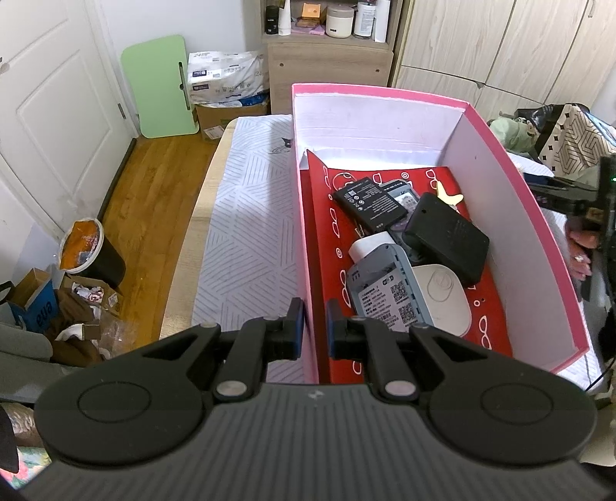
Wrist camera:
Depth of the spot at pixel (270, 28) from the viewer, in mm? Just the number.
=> 865
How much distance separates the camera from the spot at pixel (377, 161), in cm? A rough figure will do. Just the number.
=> 35
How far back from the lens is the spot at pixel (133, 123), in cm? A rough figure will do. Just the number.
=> 137
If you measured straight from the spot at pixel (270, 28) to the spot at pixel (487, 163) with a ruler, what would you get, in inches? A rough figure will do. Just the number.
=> 39
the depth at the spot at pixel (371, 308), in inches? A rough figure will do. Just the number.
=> 9
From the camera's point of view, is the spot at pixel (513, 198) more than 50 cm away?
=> No.
